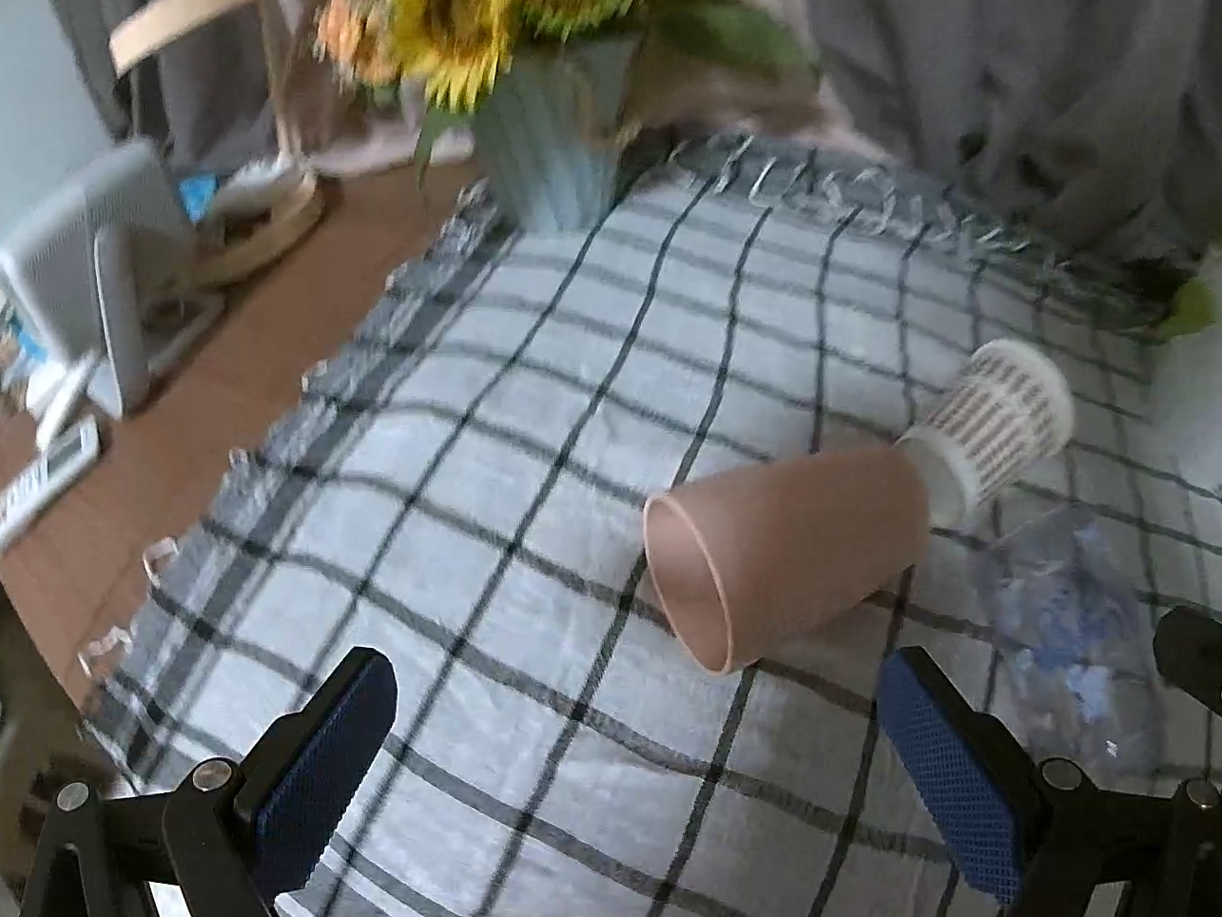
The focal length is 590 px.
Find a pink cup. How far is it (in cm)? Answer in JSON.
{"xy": [786, 555], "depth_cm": 19.7}
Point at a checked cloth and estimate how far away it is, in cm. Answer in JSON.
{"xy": [549, 450], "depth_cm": 30.0}
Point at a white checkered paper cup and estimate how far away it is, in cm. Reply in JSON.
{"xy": [996, 421], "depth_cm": 24.1}
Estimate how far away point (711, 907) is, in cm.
17.8
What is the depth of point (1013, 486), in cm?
28.8
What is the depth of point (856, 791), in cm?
20.2
